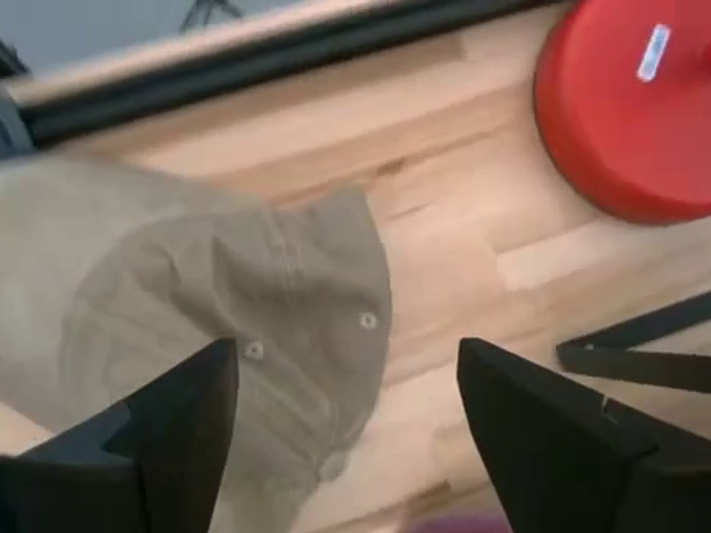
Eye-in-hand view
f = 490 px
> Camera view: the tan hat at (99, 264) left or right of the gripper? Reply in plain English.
Going by the photo, left.
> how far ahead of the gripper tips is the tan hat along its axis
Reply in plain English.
Around 3.7 inches to go.
